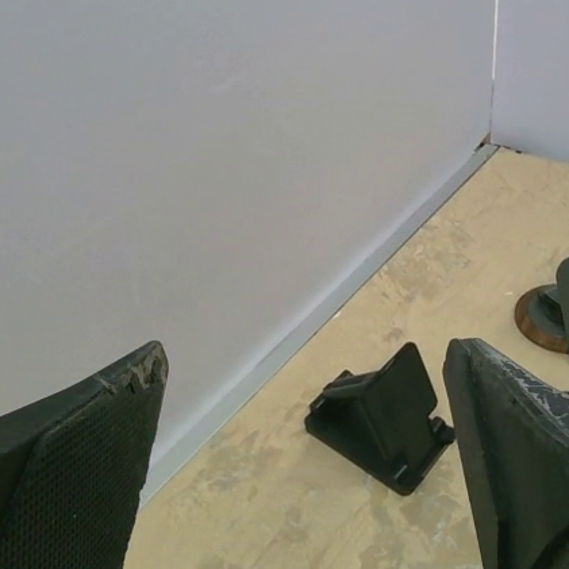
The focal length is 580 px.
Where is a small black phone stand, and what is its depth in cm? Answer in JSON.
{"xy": [383, 419], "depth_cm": 42.9}
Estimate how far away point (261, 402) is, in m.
0.544
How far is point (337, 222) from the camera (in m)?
0.638
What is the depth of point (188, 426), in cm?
53.0
